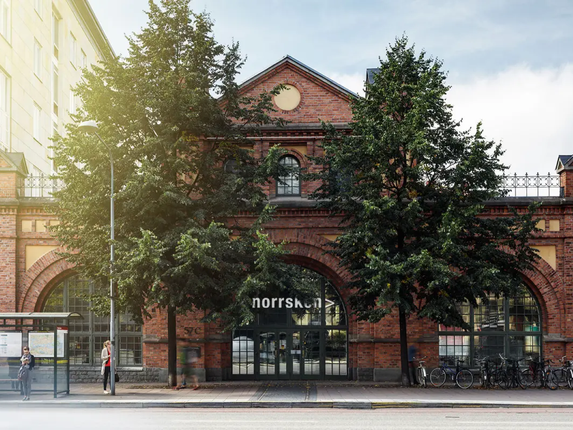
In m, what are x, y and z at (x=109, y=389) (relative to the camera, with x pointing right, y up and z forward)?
(-5.86, -5.78, 20.95)

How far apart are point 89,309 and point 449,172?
13.7 metres

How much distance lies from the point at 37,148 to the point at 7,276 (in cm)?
1276

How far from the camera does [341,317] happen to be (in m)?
24.2

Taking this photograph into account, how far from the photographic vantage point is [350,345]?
78.1 ft

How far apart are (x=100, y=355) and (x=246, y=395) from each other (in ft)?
24.3

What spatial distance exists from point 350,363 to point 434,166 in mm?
8236

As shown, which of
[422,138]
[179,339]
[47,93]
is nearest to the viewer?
[422,138]

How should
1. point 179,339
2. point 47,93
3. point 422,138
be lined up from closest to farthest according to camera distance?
point 422,138, point 179,339, point 47,93

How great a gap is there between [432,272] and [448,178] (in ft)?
11.0

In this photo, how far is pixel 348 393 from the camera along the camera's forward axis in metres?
19.8

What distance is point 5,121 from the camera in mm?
28893

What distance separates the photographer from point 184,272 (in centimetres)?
1845

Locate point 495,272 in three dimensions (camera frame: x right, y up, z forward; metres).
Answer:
(6.24, -1.70, 18.71)

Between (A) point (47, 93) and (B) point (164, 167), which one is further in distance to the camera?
(A) point (47, 93)

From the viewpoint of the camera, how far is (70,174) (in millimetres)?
20068

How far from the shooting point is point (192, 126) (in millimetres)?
20077

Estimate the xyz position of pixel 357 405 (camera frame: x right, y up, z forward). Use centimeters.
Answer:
(197, -522, 1731)

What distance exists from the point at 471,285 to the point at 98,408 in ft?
37.9

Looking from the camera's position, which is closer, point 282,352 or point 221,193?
point 221,193

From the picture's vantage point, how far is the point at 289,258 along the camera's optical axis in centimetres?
2417

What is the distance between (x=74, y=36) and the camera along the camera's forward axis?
4217 cm

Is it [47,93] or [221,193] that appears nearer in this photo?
[221,193]
